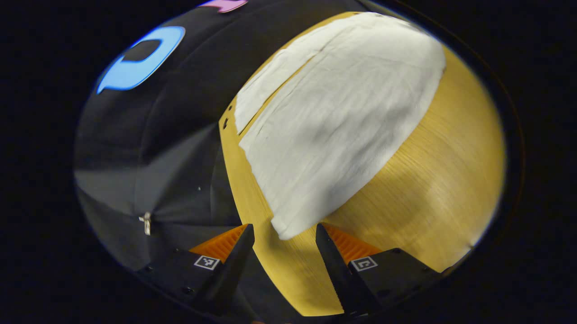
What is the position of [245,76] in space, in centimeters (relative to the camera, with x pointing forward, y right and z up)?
(43.5, -16.0, 38.1)

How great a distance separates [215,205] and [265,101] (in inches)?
18.05

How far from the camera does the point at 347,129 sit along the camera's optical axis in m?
0.153

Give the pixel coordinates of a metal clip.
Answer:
(147, 222)

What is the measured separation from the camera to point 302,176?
179 millimetres

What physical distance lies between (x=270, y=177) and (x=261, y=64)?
518 mm

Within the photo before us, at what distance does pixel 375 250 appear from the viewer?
0.071 m

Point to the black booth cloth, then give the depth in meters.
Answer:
(180, 148), 0.444 meters

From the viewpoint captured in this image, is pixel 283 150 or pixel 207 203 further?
pixel 207 203

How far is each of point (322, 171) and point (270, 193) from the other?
0.090 m

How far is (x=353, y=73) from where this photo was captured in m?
0.157

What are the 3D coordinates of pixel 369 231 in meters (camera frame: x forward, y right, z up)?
(0.110, 0.079, -0.074)

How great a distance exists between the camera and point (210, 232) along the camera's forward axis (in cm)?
36.9

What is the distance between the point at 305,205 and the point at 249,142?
191mm

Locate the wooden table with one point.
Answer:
[441,166]

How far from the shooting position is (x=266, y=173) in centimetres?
22.6

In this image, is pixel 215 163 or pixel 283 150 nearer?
pixel 283 150

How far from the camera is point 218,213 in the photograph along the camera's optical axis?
47.3cm

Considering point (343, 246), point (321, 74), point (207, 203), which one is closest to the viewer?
point (343, 246)

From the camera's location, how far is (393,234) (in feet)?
0.302
